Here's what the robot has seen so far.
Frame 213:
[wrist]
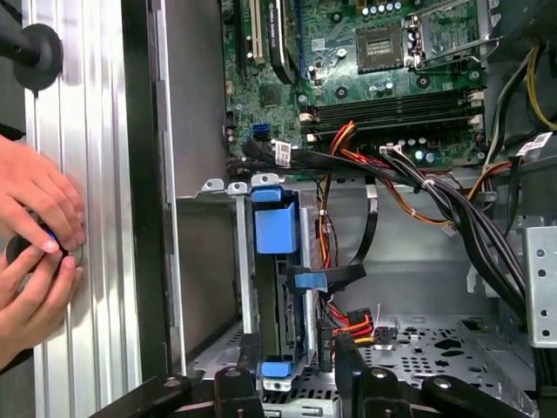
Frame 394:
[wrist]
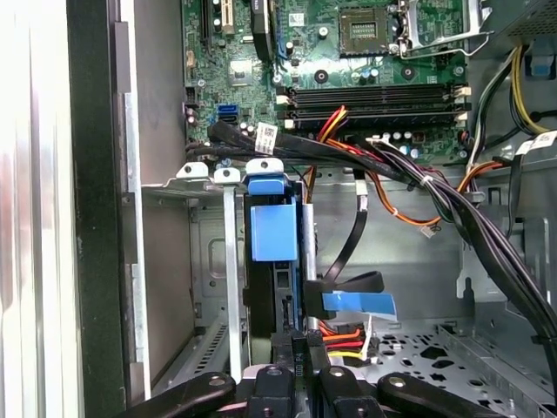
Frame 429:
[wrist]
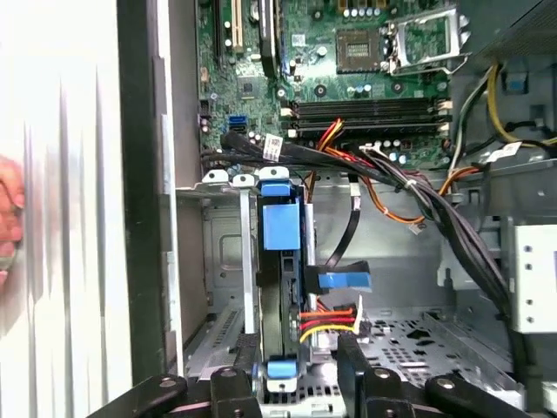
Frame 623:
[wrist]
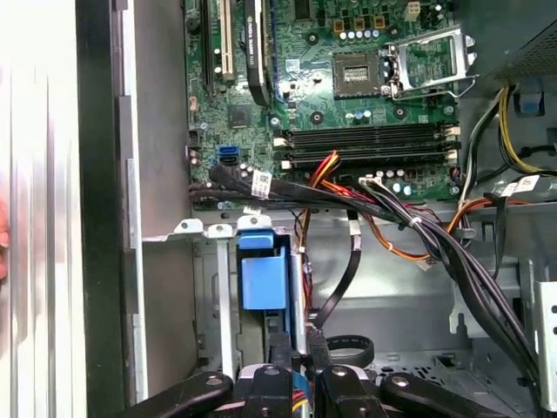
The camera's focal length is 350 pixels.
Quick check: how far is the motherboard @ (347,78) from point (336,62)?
about 1.9cm

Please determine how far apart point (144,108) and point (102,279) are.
about 12.7cm

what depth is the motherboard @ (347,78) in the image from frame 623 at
about 31.4cm

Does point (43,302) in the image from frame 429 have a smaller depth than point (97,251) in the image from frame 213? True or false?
true

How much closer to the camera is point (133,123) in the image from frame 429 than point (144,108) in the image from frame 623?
5.0cm

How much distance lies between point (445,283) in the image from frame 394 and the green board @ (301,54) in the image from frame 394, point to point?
about 24.3cm

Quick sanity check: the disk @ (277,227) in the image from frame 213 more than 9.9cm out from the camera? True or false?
true

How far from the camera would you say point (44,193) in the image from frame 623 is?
about 34.9cm

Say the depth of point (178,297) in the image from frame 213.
about 21.1cm

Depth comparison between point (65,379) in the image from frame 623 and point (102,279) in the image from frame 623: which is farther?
point (65,379) in the image from frame 623

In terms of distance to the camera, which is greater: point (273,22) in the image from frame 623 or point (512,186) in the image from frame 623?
point (273,22) in the image from frame 623

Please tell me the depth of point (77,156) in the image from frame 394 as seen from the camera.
about 14.7cm

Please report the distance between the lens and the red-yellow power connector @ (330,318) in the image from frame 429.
about 20.9cm

